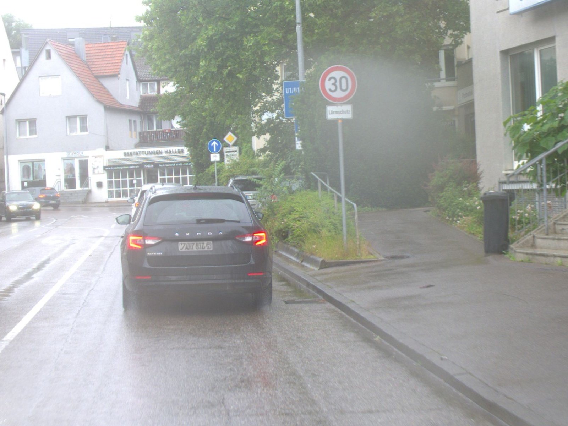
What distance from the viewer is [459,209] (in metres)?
22.8

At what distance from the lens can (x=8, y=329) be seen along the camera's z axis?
13293 mm

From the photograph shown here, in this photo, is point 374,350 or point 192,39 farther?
point 192,39

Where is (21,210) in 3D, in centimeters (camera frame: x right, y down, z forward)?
(-1332, -11, 6159)

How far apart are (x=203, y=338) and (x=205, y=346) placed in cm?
147

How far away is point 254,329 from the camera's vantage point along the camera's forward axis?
1286 cm

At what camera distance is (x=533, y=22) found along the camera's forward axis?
23.0 m

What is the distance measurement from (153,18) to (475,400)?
106 ft

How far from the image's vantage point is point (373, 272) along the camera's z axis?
19.2 metres

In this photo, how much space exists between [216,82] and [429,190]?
9714mm

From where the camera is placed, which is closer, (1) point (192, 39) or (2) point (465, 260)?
(2) point (465, 260)

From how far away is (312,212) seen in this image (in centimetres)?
2274

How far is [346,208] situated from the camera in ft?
72.9

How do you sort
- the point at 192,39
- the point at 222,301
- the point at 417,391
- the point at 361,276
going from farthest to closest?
the point at 192,39 > the point at 361,276 > the point at 222,301 > the point at 417,391

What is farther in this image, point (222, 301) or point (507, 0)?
point (507, 0)

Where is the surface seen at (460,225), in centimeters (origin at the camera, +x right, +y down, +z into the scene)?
(325, 23, 2249)

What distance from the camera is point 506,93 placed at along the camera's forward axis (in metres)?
24.5

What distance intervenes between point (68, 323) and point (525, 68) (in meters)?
13.3

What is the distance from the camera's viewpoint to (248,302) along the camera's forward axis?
13.9 m

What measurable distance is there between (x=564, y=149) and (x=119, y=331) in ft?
26.4

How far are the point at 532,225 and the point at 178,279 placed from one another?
28.5 ft

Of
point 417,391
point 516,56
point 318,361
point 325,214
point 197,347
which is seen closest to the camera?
point 417,391

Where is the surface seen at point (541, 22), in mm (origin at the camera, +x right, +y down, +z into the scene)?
(4790, -3519, 22652)
